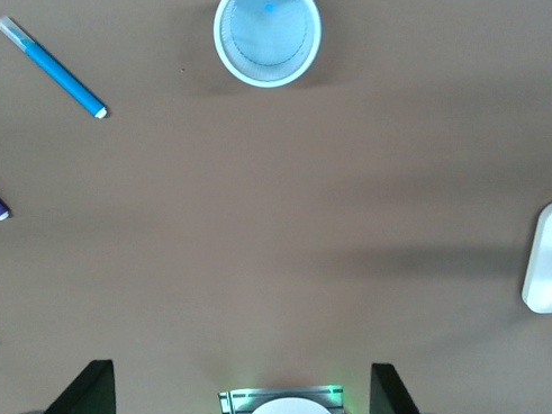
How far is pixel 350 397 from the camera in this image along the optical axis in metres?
0.682

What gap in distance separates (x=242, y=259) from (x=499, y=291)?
0.358 metres

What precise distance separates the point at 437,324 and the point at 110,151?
1.639ft

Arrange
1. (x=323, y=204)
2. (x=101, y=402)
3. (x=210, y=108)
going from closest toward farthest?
(x=101, y=402)
(x=210, y=108)
(x=323, y=204)

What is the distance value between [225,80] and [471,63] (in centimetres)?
26.7

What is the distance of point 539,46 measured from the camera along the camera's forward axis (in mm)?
463

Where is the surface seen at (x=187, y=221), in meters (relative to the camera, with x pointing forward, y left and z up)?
(0.552, 0.112, -0.018)

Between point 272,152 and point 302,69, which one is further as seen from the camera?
point 272,152

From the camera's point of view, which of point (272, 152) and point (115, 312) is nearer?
point (272, 152)

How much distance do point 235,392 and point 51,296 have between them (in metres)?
0.310

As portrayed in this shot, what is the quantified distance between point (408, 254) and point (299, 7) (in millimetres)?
331

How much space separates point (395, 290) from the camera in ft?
1.954

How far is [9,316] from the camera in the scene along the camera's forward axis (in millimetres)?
617

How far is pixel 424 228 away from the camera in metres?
0.555

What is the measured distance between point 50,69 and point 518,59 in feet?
1.653

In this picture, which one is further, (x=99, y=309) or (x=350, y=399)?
(x=350, y=399)

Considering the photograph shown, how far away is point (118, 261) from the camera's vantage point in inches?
22.74

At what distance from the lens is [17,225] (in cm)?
55.5

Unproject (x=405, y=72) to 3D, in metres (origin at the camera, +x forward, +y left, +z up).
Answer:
(0.475, -0.141, 0.146)

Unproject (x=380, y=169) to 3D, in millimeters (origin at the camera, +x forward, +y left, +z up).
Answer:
(522, -125, 45)

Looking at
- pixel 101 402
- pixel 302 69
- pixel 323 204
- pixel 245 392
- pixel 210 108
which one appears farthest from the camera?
pixel 245 392

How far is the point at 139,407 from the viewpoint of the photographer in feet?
2.276

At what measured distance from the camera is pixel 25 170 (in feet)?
1.718
